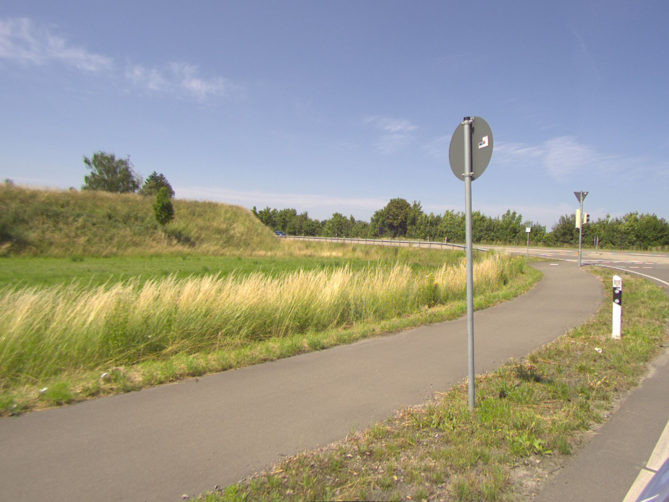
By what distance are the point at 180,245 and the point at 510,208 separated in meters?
52.4

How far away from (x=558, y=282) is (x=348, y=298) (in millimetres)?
12232

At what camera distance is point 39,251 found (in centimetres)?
3527

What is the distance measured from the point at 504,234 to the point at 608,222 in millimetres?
16443

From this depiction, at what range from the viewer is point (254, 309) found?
26.1 feet

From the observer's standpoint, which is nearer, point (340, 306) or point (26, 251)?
point (340, 306)

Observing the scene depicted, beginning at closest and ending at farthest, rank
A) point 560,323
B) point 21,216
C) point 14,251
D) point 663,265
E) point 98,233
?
1. point 560,323
2. point 663,265
3. point 14,251
4. point 21,216
5. point 98,233

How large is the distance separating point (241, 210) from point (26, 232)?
33.4m

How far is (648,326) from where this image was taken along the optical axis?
7473mm

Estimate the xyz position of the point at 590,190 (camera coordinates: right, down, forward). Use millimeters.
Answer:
(15751, -3615, 24805)

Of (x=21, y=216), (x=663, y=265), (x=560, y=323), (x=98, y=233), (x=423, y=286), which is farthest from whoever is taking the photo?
(x=98, y=233)

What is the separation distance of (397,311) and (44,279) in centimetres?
1683

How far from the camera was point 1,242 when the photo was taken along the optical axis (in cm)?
3402

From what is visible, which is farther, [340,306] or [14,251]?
[14,251]

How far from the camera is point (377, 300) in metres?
10.2

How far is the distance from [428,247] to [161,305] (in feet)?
138

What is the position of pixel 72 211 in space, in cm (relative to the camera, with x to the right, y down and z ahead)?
(-2550, -368, 4170)

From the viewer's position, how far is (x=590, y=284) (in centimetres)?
1670

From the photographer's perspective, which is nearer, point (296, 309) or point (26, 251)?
point (296, 309)

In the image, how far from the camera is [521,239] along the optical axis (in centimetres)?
6443

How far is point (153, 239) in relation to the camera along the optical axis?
45423 millimetres

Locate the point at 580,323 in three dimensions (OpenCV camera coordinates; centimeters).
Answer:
(532, 150, 872)

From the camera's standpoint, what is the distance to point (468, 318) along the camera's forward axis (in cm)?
962
